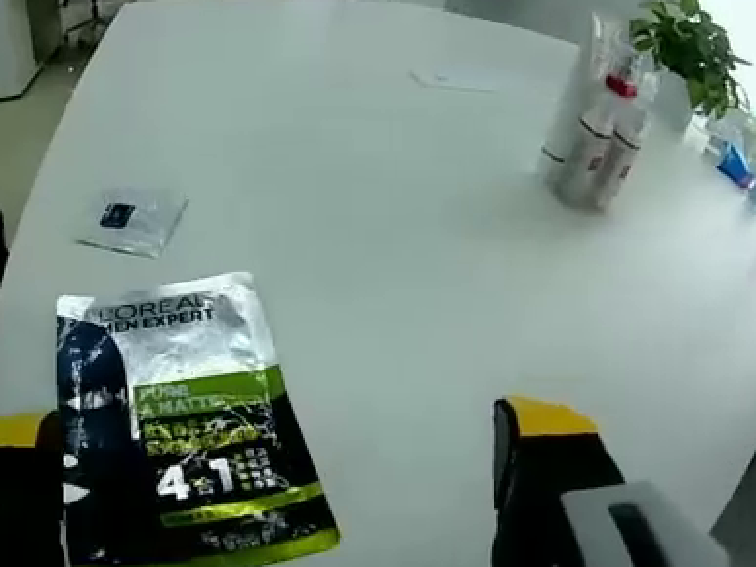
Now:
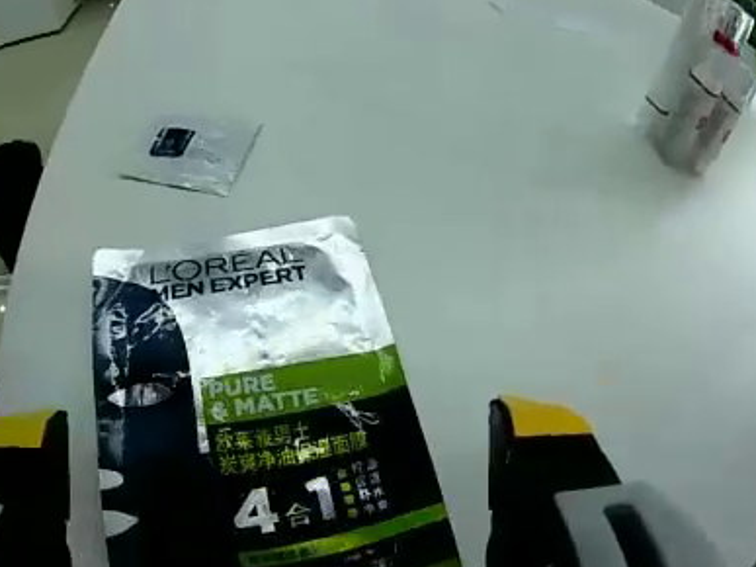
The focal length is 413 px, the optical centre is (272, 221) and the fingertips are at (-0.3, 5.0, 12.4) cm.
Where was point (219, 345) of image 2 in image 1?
[148, 364]
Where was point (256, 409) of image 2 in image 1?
[174, 409]
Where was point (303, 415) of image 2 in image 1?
[208, 413]
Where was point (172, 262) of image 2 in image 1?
[115, 307]
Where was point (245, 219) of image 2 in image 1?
[170, 275]
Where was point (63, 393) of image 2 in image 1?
[33, 401]
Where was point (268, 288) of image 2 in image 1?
[185, 324]
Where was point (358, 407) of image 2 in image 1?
[250, 409]
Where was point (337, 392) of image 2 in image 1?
[233, 397]
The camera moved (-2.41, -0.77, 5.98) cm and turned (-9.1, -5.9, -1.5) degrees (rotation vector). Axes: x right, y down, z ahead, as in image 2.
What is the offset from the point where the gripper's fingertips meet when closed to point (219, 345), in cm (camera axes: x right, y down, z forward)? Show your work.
Same point in image 1: (148, 364)
Lens distortion: too large to triangulate
Estimated depth ≈ 15.3 cm
Right of the camera = (x - centre x) · depth / focal length = (219 - 272) · 15.3 / 413 = -2.0 cm
Down from the camera = (y - centre y) · depth / focal length = (345 - 221) · 15.3 / 413 = 4.6 cm
From the fingertips = (right, down, depth) - fingertips = (-2.0, 4.6, 15.3) - (-0.3, 5.0, 12.4) = (-1.7, -0.4, 2.9) cm
Would closing now pinch that exact spot? no
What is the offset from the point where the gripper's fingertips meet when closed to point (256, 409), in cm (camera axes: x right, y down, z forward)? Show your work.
Same point in image 1: (174, 409)
Lens distortion: too large to triangulate
Estimated depth ≈ 13.7 cm
Right of the camera ≈ -0.6 cm
Down from the camera ≈ 6.7 cm
From the fingertips = (right, down, depth) - fingertips = (-0.6, 6.7, 13.7) - (-0.3, 5.0, 12.4) = (-0.3, 1.7, 1.3) cm
Would closing now pinch that exact spot? maybe
